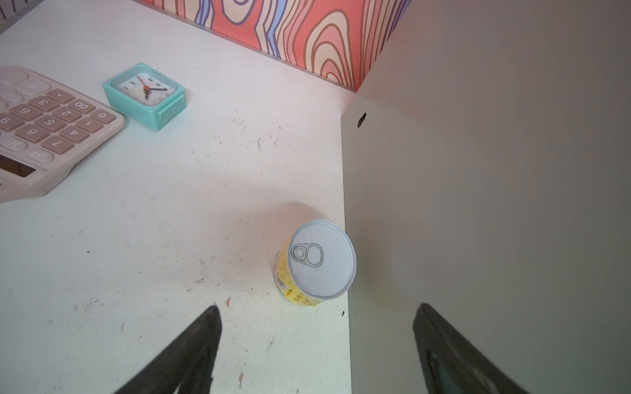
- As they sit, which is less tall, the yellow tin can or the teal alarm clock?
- the teal alarm clock
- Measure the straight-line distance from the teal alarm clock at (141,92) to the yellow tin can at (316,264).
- 28.2 cm
